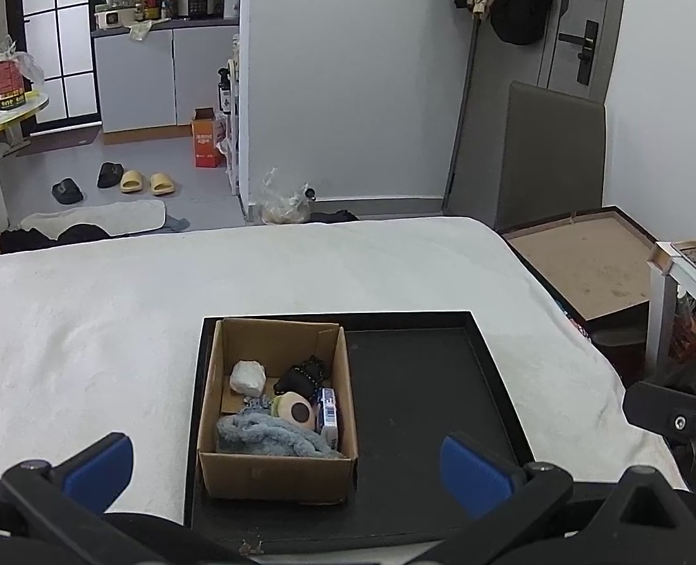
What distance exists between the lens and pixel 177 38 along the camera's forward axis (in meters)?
2.065

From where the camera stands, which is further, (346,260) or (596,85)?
(596,85)

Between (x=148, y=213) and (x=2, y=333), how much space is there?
114.3 cm

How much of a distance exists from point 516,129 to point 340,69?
782mm

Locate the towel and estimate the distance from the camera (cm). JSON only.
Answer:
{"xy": [271, 438], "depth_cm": 38.4}

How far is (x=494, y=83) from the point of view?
145.8 centimetres

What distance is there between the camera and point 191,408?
489mm

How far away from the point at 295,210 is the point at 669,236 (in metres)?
1.149

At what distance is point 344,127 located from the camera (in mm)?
1600

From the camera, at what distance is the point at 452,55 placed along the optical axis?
5.033 feet

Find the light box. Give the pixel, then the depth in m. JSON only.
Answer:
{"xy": [275, 479], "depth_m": 0.365}

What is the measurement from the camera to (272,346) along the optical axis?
1.648 feet

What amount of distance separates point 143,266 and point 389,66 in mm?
1181

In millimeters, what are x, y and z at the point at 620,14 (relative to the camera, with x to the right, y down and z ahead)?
(689, -669, 879)

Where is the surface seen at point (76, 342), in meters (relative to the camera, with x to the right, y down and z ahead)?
(-0.361, 0.076, 0.553)

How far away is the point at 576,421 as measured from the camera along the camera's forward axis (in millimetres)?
522

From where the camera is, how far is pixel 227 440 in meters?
0.403

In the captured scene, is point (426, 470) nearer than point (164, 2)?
Yes
